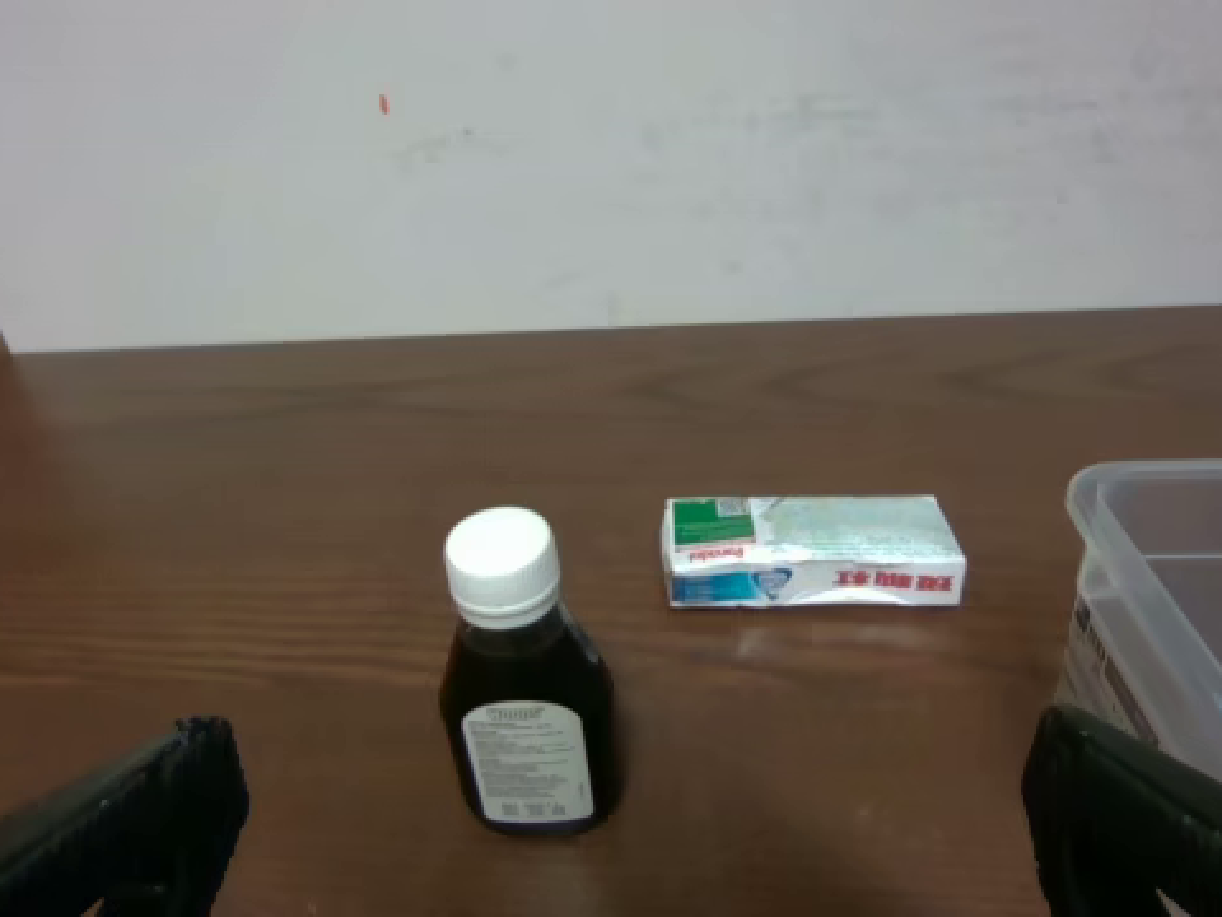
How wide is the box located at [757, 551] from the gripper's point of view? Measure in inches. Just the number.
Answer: 1.8
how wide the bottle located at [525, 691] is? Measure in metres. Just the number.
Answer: 0.047
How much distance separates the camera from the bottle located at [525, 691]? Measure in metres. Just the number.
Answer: 0.232
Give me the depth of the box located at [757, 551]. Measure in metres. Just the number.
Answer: 0.335
